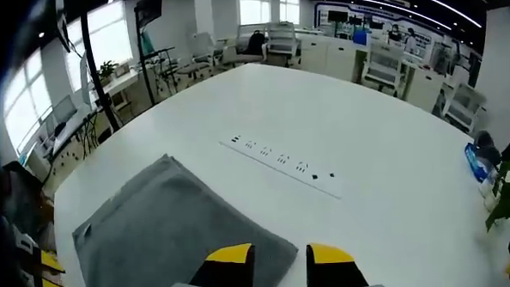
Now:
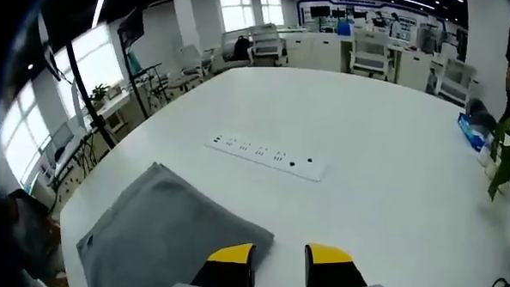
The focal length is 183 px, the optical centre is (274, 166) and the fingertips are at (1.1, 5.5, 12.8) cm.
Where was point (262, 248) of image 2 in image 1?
[284, 261]
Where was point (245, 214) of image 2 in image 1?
[263, 222]
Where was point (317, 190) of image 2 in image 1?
[332, 205]
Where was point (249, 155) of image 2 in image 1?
[270, 162]
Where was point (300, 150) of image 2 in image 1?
[319, 162]
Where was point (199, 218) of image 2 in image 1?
[215, 221]
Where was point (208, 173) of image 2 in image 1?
[225, 174]
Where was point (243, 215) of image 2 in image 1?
[262, 223]
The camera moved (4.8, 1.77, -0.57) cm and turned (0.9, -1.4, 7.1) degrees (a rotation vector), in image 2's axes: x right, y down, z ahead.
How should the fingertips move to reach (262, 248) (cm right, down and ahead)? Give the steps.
Match in image 1: (284, 261)
Lens distortion: small
Corrected for the turn = (284, 261) rotated by (-0.9, 1.4, -7.1) degrees = (301, 263)
Shift in x = 301 - 262 = 39 px
Pixels from centre = 301 - 274 = 27 px
Depth = (focal length * move right - pixels from centre * move ahead) / shift = (183 * 4.8 - 27 * (-0.57)) / 39 = (878.4 - (-15.39)) / 39 = 893.79 / 39 = 22.9 cm
Right of the camera ≈ -1.6 cm
Down from the camera ≈ 11.2 cm
Offset = (right, down, depth) - fingertips = (-1.6, 11.2, 22.9) - (1.1, 5.5, 12.8) = (-2.7, 5.7, 10.1) cm
Is that point where the fingertips would close? no
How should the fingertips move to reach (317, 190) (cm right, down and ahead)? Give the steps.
Match in image 1: (332, 205)
Lens distortion: too large to triangulate
Estimated depth ≈ 28.2 cm
Right of the camera ≈ 6.8 cm
Down from the camera ≈ 3.8 cm
Offset = (right, down, depth) - fingertips = (6.8, 3.8, 28.2) - (1.1, 5.5, 12.8) = (5.7, -1.7, 15.4) cm
Is that point where the fingertips would close? no
